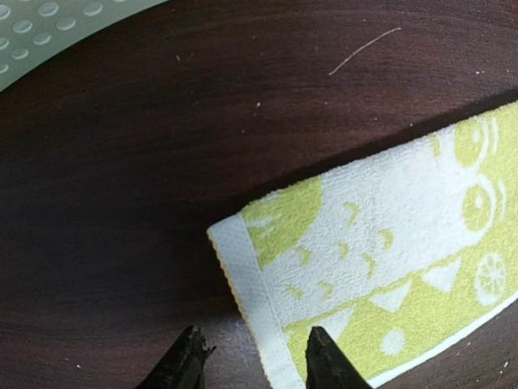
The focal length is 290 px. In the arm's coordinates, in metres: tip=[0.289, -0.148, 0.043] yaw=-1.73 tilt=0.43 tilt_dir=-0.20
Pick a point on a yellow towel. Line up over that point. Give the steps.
Yellow towel: pixel (389, 251)
Where the gripper would land: (252, 311)
Gap right in the image ≈ 0.064 m
Gap up in the image ≈ 0.025 m
Image right, in the arm's axes = (cos(yaw), sin(yaw)) = (cos(-1.73), sin(-1.73)) = (-0.159, -0.987)
Image up, in the arm's axes = (-sin(yaw), cos(yaw)) = (0.987, -0.159)
Move = gap right × image right + gap up × image up = 0.064 × (-0.159, -0.987) + 0.025 × (0.987, -0.159) = (0.014, -0.067) m
Goal = tip + move = (0.289, -0.148) + (0.014, -0.067) = (0.303, -0.215) m
Distance to move = √(0.014² + (-0.067)²) = 0.068 m
Lined up before the move (within 0.02 m)? 0.068 ≥ 0.02, so no
